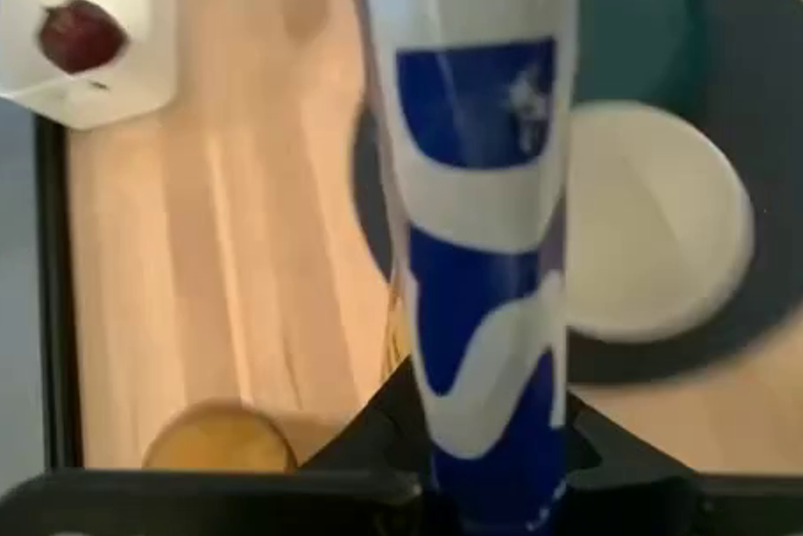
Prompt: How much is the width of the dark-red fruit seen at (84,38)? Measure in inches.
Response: About 2.6 in

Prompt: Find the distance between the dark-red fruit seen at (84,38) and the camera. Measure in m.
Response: About 0.487 m

